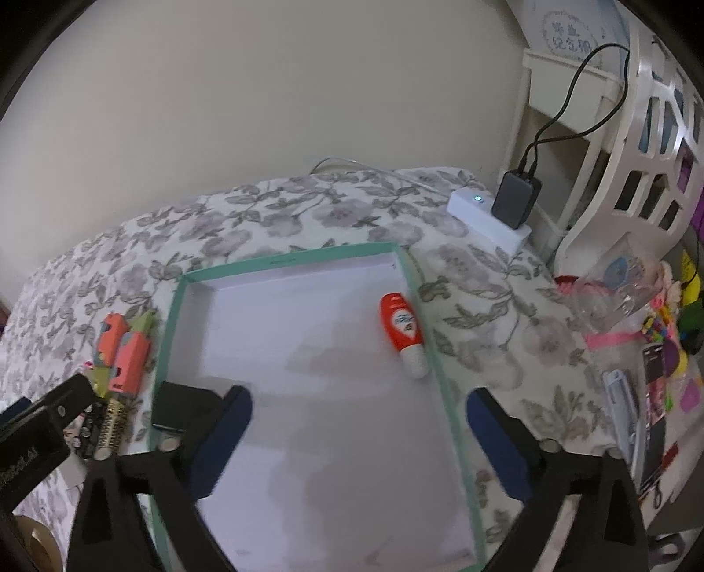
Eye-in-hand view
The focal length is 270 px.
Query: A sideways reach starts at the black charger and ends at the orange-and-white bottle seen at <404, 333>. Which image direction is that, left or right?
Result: left
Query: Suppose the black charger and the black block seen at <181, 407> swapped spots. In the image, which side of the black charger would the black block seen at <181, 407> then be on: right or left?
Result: right
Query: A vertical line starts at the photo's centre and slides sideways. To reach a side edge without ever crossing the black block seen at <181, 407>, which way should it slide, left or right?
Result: right
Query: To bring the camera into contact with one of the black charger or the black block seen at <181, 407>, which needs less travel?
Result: the black block
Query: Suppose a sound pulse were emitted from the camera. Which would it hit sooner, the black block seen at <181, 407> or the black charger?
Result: the black block
